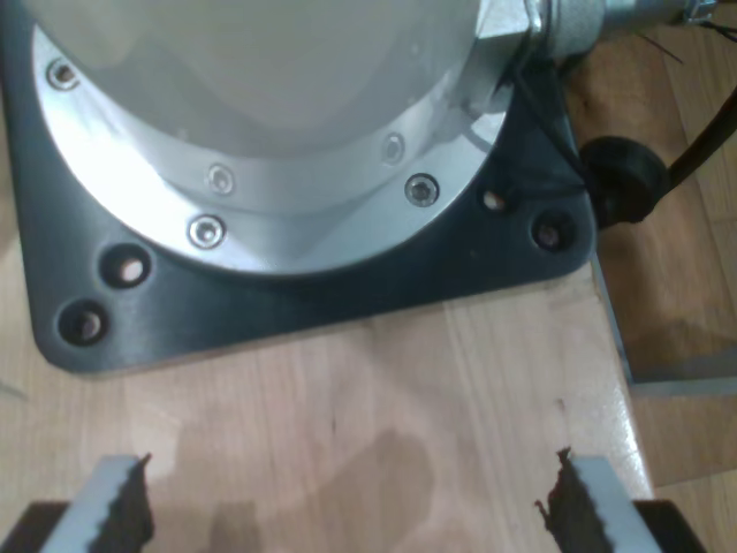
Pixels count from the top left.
Operator: Compute the depth of the robot base plate at pixel (x=346, y=278) in camera coordinates. Reply in plain English.
Robot: The camera is 18.0 cm from the robot base plate at pixel (x=346, y=278).
Operator: Tell me which of the spot at (x=632, y=32) and the spot at (x=633, y=42) is more distant from the lens. Reply in plain English.
Robot: I'd go with the spot at (x=633, y=42).
Operator: Tell me the distance from the viewpoint to the spot at (x=602, y=254). Reply in plain English.
Robot: About 93.5 cm from the camera.
Operator: For this image, determine the depth of the spot at (x=129, y=311). Reply in plain English.
Robot: Its depth is about 17.6 cm.
Operator: How much larger is the depth of the spot at (x=655, y=129) than that of the spot at (x=433, y=52)? Reply in plain English.
Robot: The spot at (x=655, y=129) is farther by 86.1 cm.
Operator: Tell me the distance between the spot at (x=632, y=32) and the robot base plate at pixel (x=346, y=278). Reply in plain English.
Robot: Looks like 9.0 cm.
